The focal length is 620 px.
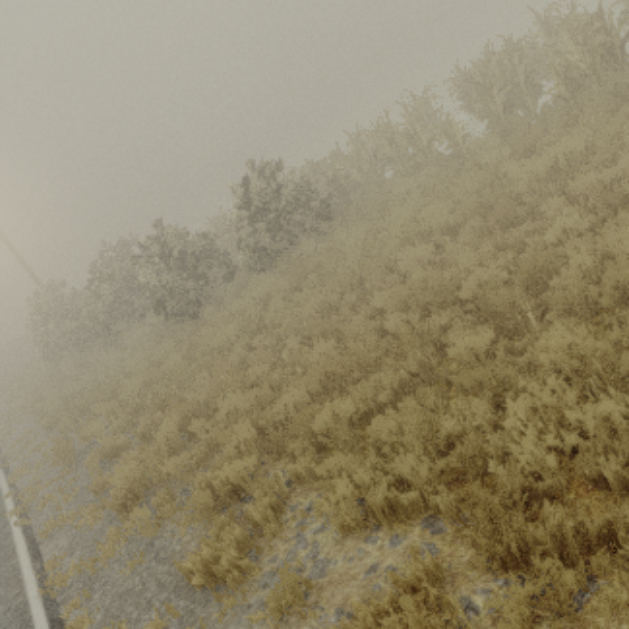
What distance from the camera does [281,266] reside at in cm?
1588

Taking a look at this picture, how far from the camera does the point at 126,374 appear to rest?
55.6 feet

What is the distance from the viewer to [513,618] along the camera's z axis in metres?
3.67

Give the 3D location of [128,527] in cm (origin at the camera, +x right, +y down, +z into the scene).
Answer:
(-254, 291, 797)

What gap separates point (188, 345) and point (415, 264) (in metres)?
6.43

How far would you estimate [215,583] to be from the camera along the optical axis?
6239mm

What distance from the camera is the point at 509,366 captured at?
20.4ft

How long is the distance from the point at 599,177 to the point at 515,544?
19.5 ft

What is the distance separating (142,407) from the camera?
13778mm

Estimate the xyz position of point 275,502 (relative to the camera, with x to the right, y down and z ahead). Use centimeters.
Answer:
(-45, 210, 669)

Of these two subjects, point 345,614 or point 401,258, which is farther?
point 401,258

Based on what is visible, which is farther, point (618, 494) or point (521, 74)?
point (521, 74)

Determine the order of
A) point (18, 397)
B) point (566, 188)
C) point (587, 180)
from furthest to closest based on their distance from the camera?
1. point (18, 397)
2. point (566, 188)
3. point (587, 180)

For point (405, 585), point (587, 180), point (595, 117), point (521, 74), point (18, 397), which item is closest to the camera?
point (405, 585)

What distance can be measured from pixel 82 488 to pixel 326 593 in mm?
7964

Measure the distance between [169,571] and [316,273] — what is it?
8.17m

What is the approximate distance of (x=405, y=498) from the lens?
5.49 metres

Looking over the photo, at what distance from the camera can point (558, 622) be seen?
3.62 metres

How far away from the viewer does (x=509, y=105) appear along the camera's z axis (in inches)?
624

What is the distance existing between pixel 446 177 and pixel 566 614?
11.2m

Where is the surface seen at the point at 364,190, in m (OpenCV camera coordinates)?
(1.22, -3.15, 16.80)
